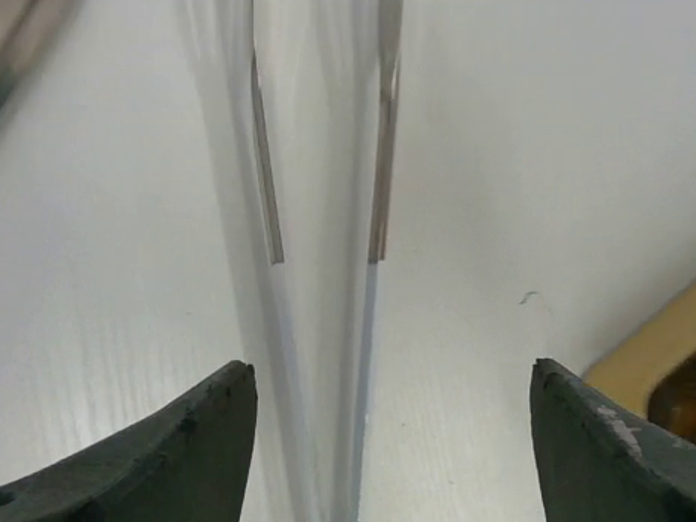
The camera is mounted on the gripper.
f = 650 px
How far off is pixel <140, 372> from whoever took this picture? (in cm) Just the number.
28.4
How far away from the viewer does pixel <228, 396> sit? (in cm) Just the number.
12.5
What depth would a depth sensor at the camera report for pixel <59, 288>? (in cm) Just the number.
28.4
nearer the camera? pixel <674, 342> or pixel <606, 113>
pixel <674, 342>
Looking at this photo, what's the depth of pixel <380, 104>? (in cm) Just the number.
31.5
